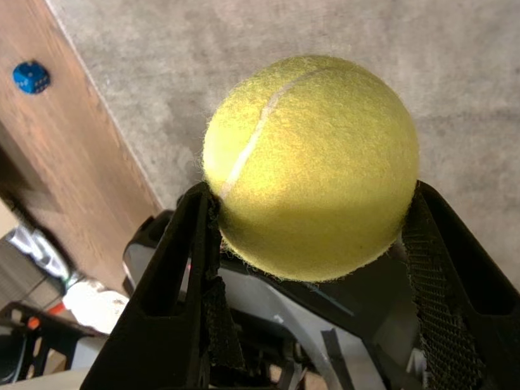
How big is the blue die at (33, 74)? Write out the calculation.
Real size ≈ 6.4 cm
Endpoints: (19, 88), (42, 66)
Apparent size = √((42 − 19)² + (88 − 66)²) = 32 px
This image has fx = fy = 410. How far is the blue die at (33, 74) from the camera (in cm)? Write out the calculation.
Depth = focal length × real size / apparent size = 410 × 6.4 / 32 = 82.0 cm
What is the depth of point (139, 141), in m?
0.852
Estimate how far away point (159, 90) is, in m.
0.726
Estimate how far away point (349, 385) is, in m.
0.546
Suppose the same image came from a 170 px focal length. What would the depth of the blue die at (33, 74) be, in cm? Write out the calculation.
Depth = focal length × real size / apparent size = 170 × 6.4 / 32 = 34.0 cm
